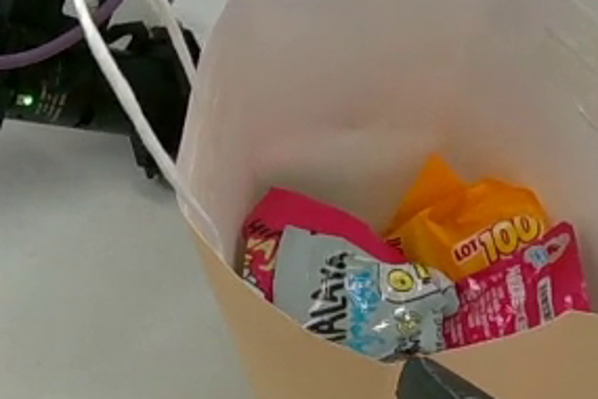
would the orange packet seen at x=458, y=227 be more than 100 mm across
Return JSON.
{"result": false}
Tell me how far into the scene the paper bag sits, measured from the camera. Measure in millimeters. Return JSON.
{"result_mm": 381}
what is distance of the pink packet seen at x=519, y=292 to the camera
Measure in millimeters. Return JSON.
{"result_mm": 386}
